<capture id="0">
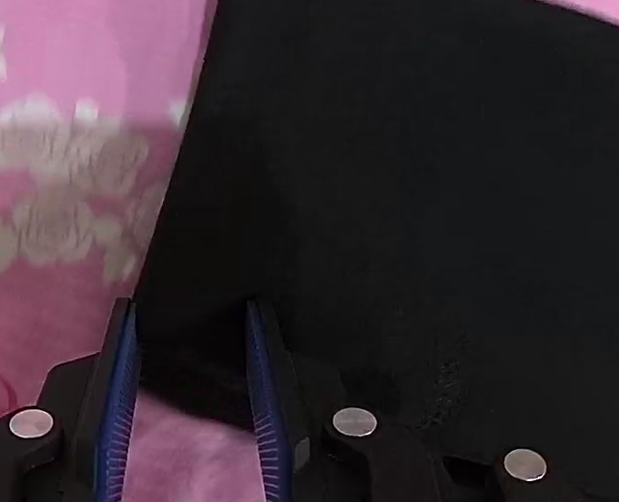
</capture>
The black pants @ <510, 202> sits 6.6 inches from the camera.
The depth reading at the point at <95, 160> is 6.4 inches.
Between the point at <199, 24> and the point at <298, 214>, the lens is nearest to the point at <298, 214>.
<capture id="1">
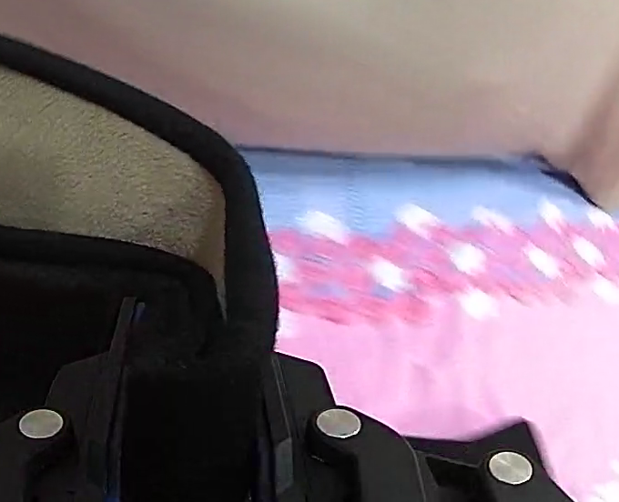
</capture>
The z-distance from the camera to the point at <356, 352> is 15.6 inches.
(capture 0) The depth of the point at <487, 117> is 6.8 inches.
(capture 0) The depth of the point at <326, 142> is 6.1 inches.
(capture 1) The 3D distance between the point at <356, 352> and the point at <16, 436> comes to 13.2 inches.
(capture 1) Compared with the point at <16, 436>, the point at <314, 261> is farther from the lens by 15.1 inches.
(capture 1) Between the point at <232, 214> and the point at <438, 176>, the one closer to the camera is the point at <232, 214>.
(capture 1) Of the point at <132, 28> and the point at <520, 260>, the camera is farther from the point at <520, 260>.
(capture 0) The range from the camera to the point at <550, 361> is 6.3 inches.
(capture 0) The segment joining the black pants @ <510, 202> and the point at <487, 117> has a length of 1.1 inches.
